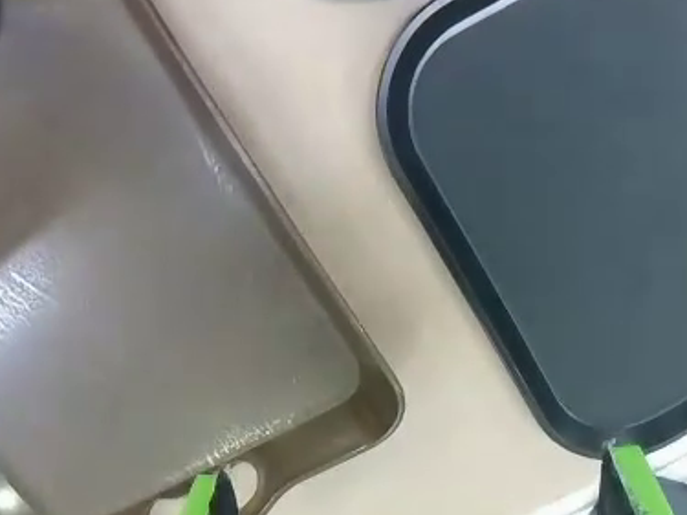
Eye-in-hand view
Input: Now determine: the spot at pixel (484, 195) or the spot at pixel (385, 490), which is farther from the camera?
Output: spot at pixel (385, 490)
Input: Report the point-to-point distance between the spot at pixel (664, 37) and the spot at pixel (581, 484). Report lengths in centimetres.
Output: 25.4
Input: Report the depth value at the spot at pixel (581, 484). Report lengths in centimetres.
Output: 36.0
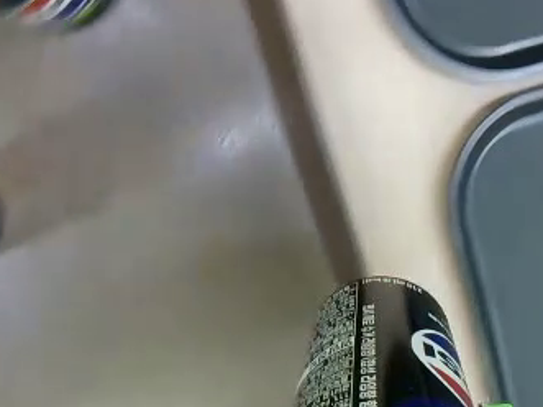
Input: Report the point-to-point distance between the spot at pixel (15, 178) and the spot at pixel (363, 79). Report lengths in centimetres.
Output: 19.3
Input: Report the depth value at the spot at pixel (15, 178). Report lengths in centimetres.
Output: 30.8
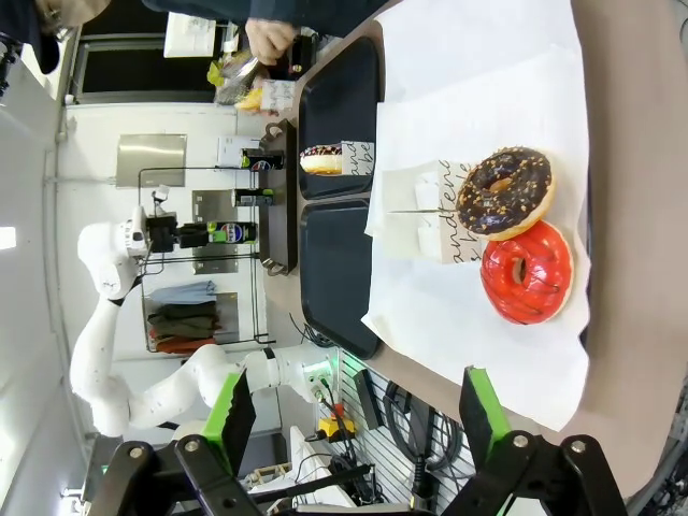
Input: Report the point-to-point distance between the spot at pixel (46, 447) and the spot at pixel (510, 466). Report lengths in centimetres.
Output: 386.8
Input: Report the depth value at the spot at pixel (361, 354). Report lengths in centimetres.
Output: 65.2
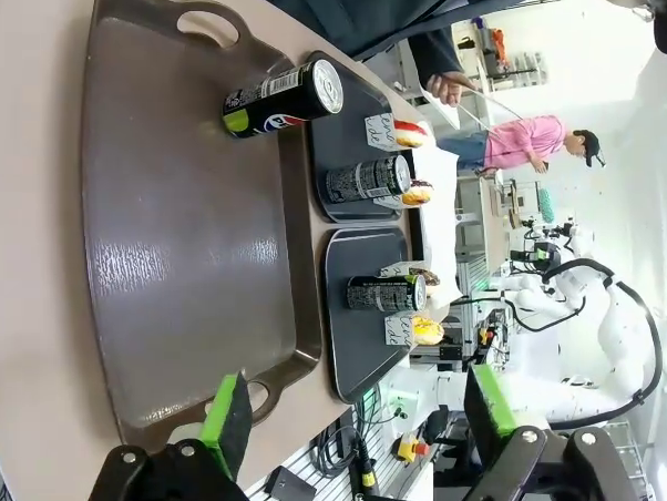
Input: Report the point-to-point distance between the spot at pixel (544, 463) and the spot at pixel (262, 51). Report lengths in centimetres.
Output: 46.8
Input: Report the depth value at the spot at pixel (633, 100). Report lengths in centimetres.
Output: 338.2
